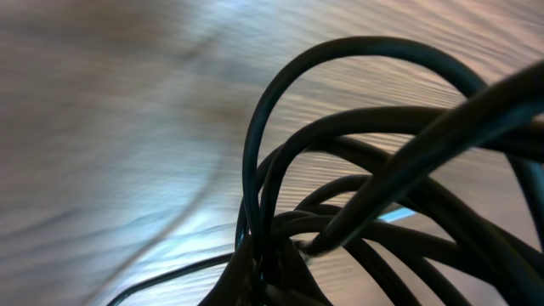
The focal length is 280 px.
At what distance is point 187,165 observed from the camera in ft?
0.52

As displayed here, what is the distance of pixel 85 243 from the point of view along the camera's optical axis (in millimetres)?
156

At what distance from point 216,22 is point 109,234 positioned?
0.13 meters

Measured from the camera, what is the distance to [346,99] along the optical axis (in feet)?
0.57

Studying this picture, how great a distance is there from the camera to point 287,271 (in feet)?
0.22

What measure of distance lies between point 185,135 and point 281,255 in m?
0.10

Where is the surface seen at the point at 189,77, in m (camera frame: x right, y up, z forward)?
(-0.042, 0.038, 0.139)

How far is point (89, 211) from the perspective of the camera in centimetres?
15.0

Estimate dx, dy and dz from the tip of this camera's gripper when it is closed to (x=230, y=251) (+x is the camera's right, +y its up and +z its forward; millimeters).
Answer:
(-29, -35, 97)

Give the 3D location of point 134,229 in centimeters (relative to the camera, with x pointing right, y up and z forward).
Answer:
(-8.2, -4.5, 16.3)

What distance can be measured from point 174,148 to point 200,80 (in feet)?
0.13

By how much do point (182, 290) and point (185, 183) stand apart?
0.281ft

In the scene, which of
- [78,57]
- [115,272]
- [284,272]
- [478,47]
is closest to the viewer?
[284,272]

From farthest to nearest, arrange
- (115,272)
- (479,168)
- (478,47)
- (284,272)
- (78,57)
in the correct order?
1. (479,168)
2. (478,47)
3. (115,272)
4. (78,57)
5. (284,272)

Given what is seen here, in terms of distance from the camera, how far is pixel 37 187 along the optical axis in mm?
136

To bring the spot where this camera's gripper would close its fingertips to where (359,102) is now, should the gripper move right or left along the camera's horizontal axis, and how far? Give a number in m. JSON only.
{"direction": "right", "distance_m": 0.056}

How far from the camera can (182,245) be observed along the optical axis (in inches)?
6.99

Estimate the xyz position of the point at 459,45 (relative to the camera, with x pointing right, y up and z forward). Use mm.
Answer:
(126, 73, 185)

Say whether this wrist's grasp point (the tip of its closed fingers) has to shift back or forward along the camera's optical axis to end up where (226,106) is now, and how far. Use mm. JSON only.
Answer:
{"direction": "forward", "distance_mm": 55}

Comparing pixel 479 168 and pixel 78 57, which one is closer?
pixel 78 57

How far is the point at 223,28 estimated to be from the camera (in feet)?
0.44

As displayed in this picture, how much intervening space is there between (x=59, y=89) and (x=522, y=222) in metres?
0.44

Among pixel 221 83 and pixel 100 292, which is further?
pixel 100 292

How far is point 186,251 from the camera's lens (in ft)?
0.59

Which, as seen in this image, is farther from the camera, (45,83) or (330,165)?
(330,165)

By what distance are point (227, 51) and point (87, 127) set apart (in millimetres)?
77

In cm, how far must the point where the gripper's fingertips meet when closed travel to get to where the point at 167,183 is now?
8.8
